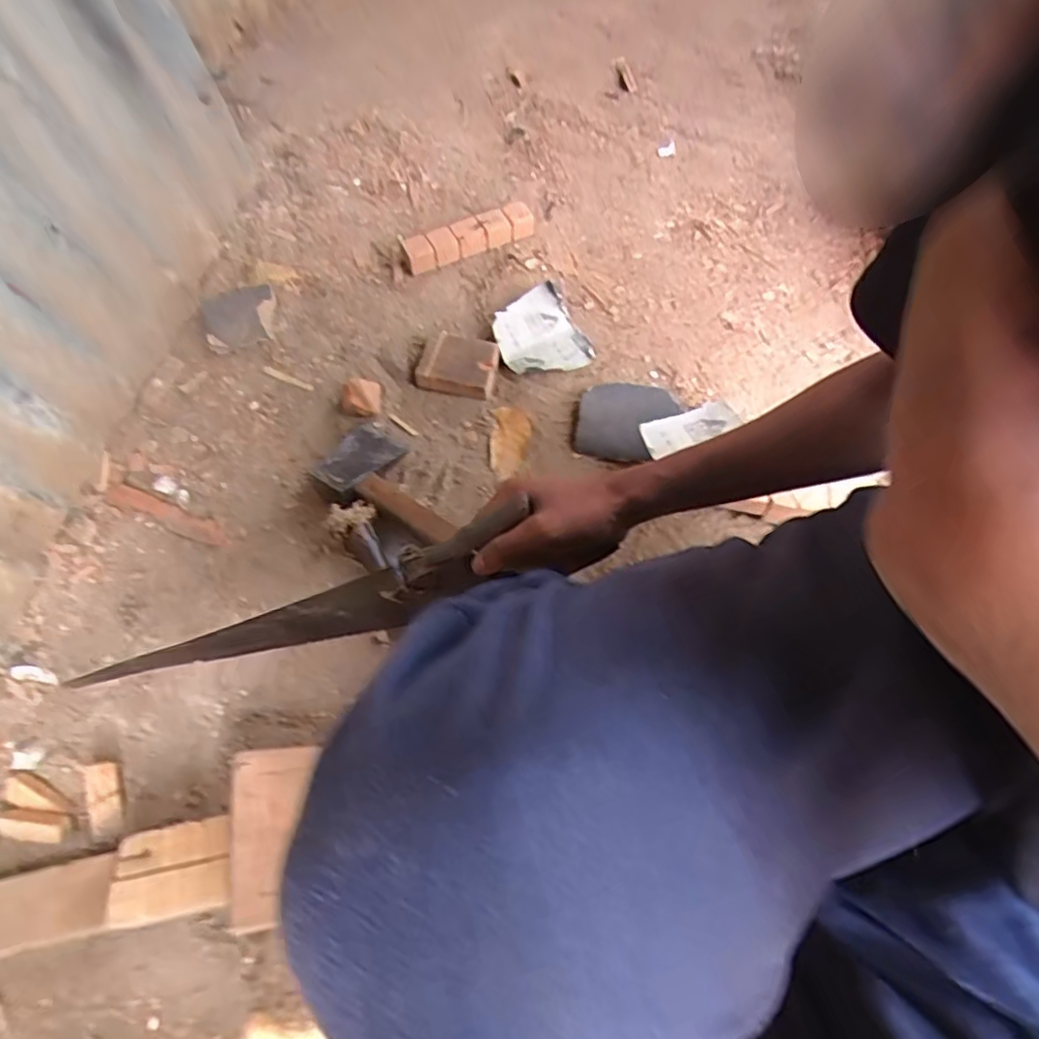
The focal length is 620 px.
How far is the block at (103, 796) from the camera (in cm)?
58.6
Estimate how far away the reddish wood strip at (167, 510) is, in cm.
70.0
